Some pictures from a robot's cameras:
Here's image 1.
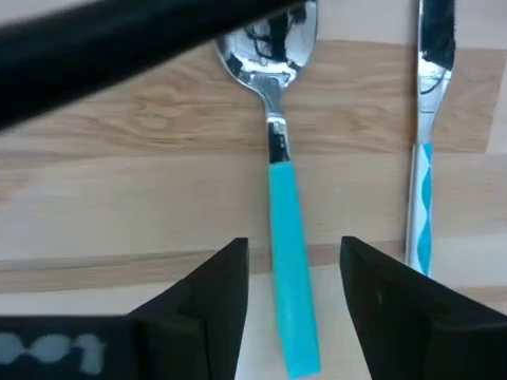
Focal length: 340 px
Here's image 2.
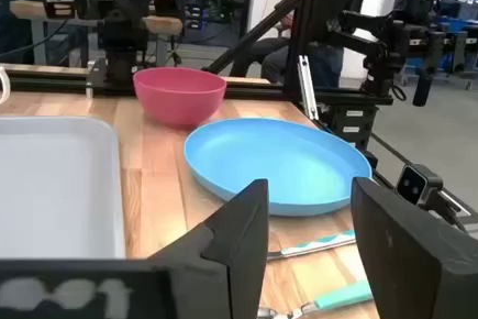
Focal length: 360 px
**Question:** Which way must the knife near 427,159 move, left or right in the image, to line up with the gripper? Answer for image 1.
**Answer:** Left.

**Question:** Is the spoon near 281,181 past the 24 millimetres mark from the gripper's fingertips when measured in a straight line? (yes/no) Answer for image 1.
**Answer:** Yes.

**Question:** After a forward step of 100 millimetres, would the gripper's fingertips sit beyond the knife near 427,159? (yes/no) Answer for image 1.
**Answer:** Yes.

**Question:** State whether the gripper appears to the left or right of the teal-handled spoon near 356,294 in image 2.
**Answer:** Left.

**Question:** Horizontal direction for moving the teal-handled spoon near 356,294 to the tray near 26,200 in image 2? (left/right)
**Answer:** Left.

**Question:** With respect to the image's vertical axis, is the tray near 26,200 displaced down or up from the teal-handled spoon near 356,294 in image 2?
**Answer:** Up.

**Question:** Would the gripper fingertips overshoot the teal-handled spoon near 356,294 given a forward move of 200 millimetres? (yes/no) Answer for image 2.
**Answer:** Yes.

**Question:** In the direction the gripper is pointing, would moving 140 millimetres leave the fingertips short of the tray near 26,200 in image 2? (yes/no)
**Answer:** Yes.

